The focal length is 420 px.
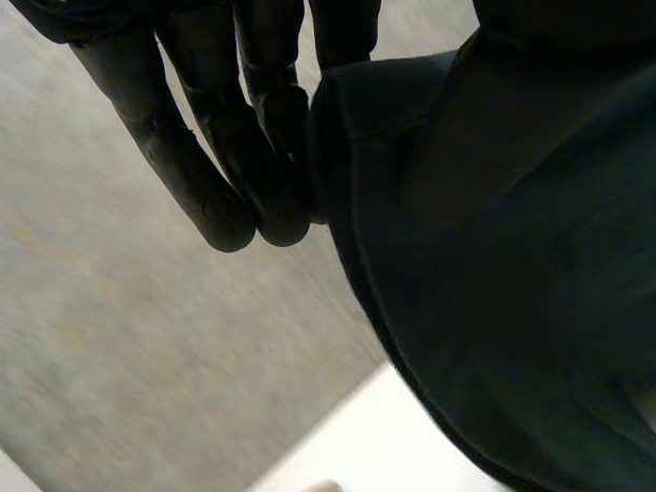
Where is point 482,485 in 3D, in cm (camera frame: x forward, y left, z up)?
(48.6, -18.3, -28.2)

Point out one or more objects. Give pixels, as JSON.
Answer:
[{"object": "garment", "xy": [499, 258]}]

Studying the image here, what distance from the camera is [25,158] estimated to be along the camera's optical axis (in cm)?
66.7

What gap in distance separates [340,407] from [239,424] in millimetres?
198

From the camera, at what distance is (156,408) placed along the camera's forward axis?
738 mm

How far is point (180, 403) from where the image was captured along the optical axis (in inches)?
29.49

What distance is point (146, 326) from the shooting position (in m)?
0.738

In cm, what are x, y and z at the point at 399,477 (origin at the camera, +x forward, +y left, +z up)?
(57.2, -10.0, -32.2)

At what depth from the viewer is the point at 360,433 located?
2.354ft

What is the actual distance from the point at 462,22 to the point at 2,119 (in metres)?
0.918

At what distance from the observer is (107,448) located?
2.346ft

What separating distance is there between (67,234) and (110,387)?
10.71 inches

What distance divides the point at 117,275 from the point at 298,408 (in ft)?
1.359

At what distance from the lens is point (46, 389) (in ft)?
2.283

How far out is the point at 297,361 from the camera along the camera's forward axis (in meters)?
0.809
